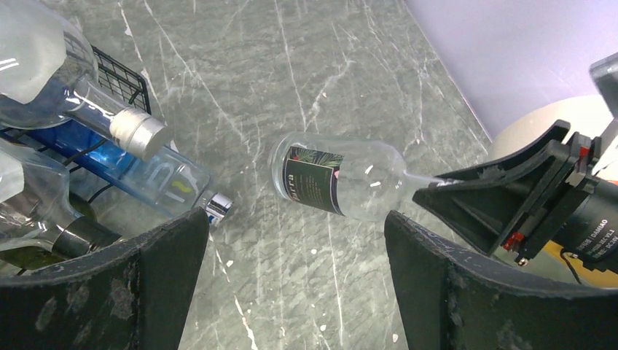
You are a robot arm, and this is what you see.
Input: Going 5 centimetres along the direction the fingers point: short of the blue bottle @ column 166, row 181 still? (Y/N)
Output: Y
Input: Quick one: is the blue bottle @ column 166, row 181 leftward of the tool tip? (Y/N)
Output: Y
